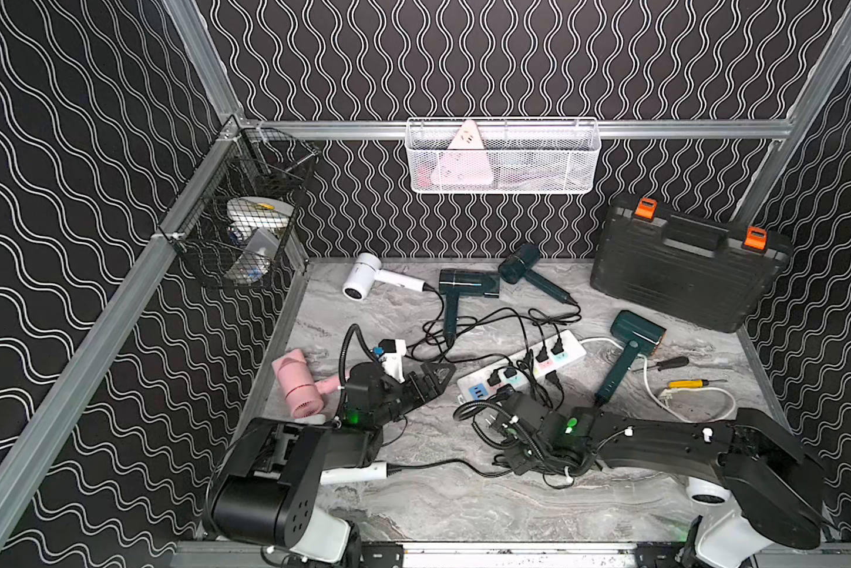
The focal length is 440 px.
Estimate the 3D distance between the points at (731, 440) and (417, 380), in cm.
51.8
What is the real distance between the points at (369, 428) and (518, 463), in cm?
26.2
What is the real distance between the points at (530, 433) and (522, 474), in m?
0.137
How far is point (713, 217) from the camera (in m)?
1.157
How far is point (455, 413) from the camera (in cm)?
65.0
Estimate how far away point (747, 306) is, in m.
0.972
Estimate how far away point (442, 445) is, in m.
0.903
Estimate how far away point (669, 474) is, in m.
0.528
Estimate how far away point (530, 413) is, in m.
0.663
